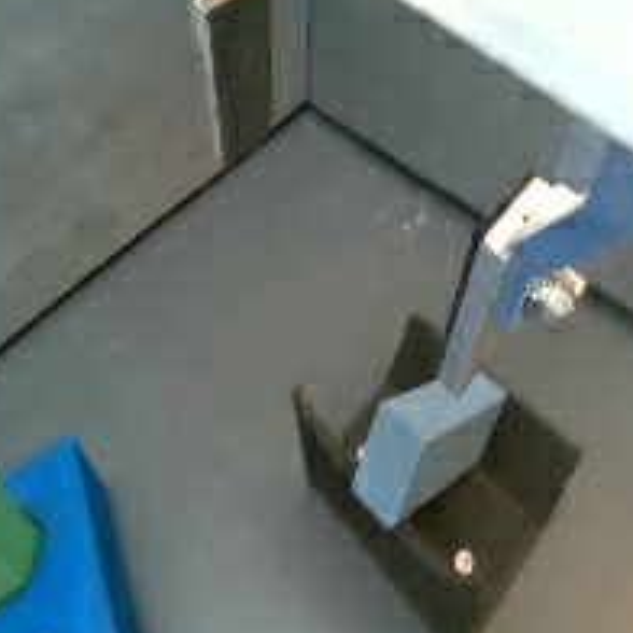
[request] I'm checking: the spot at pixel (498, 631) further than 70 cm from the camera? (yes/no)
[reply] no
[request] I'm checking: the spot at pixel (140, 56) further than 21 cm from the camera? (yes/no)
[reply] yes
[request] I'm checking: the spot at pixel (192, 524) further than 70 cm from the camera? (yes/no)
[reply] no
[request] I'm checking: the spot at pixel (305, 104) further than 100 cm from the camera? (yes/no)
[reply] no
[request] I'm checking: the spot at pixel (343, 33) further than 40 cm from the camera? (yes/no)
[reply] yes
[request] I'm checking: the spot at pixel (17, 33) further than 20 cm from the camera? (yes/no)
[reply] yes
